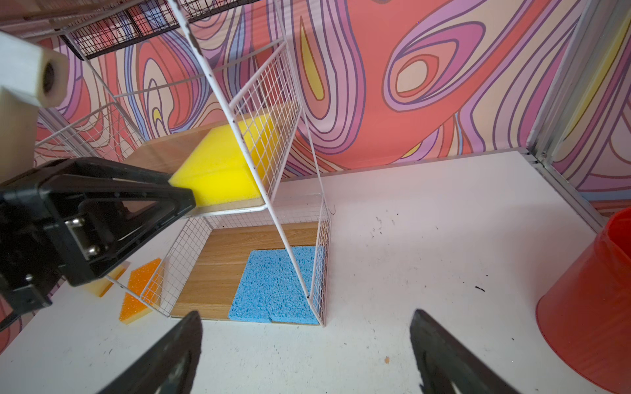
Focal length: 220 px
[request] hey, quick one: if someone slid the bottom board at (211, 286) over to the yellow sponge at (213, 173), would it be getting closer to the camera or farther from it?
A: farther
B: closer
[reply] B: closer
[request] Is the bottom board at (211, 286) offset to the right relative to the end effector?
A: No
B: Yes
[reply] A: No
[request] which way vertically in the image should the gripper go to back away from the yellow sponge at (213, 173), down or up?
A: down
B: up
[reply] A: down
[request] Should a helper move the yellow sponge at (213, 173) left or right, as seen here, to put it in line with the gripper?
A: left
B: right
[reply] B: right
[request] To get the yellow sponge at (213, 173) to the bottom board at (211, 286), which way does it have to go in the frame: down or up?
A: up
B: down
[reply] B: down
